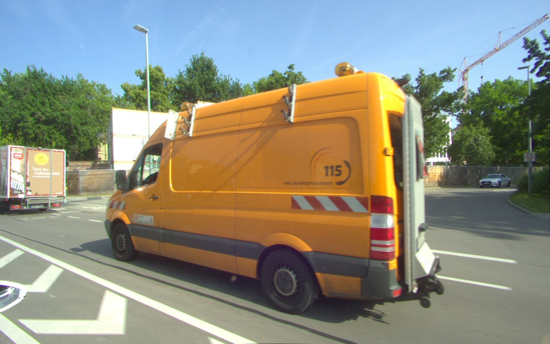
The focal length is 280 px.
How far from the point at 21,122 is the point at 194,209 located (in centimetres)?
4738

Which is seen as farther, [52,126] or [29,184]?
[52,126]

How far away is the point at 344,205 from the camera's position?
2.66 meters

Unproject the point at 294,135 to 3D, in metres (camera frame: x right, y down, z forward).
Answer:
(0.22, -0.46, 3.18)

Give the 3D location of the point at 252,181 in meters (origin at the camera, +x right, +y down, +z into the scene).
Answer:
(-0.28, 0.04, 3.46)

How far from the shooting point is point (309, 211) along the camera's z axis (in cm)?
297

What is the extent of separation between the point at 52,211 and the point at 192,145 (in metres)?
13.8

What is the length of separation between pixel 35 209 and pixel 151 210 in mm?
14476

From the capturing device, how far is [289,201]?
3114 millimetres

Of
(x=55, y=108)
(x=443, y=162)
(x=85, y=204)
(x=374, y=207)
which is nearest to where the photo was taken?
(x=374, y=207)

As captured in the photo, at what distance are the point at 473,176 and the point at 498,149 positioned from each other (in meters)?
20.0

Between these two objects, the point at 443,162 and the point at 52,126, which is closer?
the point at 443,162

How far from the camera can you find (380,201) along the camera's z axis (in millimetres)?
2474

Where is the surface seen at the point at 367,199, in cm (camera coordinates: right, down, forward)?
(87, 20, 264)

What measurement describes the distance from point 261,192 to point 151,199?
2.23 metres

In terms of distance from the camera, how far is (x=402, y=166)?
2537 mm

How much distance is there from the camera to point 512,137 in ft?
158

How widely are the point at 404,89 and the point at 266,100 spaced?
5.15 ft

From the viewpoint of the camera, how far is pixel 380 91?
272cm

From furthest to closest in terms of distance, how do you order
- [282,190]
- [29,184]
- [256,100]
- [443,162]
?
[29,184] → [256,100] → [282,190] → [443,162]

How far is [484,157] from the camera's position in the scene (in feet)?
126

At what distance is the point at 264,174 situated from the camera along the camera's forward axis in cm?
338
